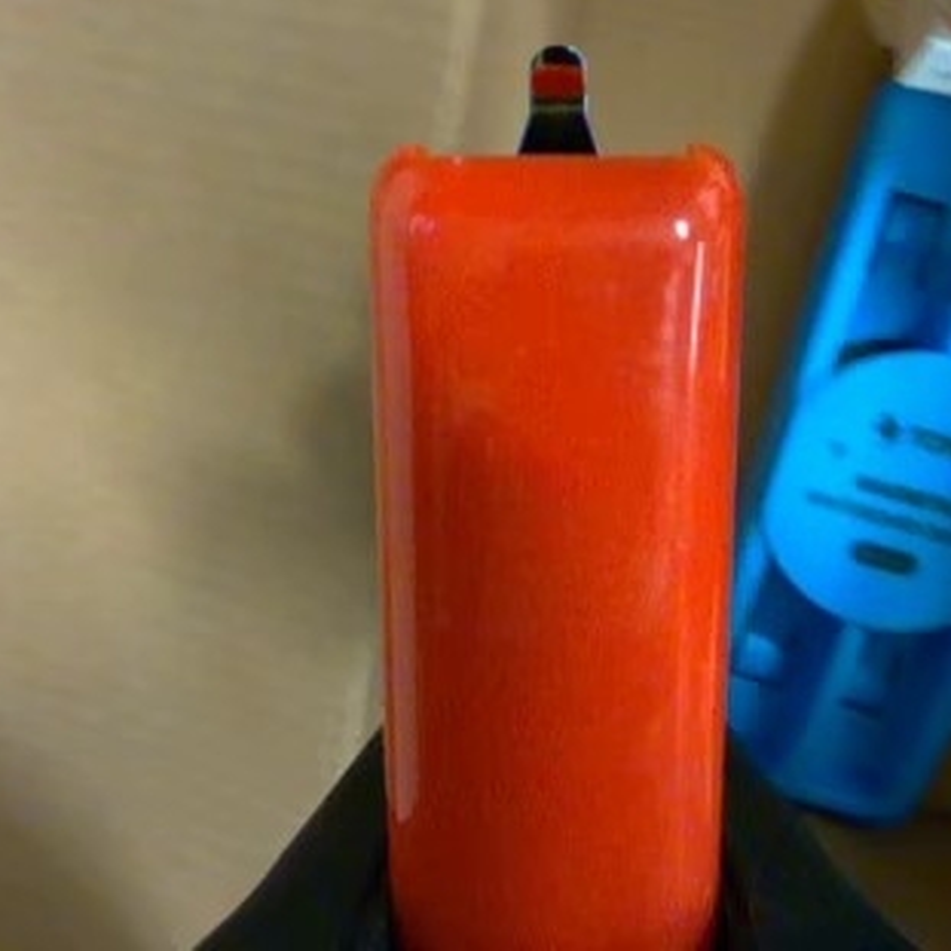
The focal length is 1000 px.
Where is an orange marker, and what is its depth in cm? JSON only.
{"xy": [551, 258], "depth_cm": 5.5}
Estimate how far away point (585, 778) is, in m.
0.061
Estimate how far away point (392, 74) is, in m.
0.104
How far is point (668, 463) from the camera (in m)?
0.057
